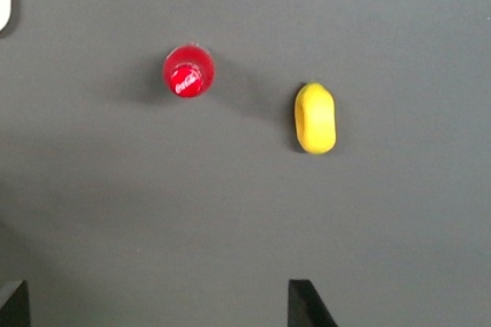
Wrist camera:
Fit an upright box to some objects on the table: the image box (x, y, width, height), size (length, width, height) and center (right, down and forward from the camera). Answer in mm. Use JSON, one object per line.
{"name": "red bottle", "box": [163, 43, 52, 55], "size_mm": [46, 40, 180], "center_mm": [-55, -102, 442]}
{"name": "yellow object", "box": [295, 82, 41, 72], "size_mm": [78, 41, 51], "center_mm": [78, -57, 542]}

